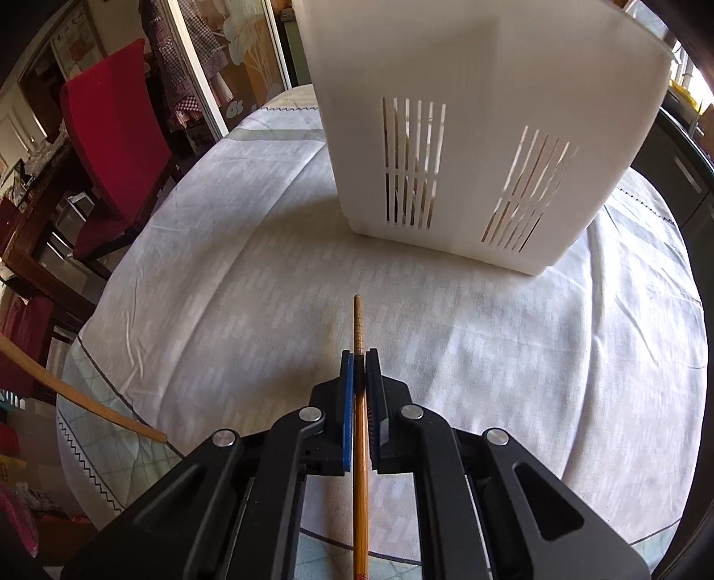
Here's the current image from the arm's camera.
the white holder near [482, 134] vs the orange-brown chopstick near [358, 326] nearer	white holder
extra camera distance the pale tablecloth near [223, 290] compared to the point at [350, 495] (centimeters)	5.9
the orange-brown chopstick near [358, 326] → the point at [400, 355] length (centimeters)	2.7
the pale tablecloth near [223, 290] → the point at [447, 418] length (centimeters)	15.2
more remote of the point at [409, 365] and the point at [380, 271]	point at [380, 271]
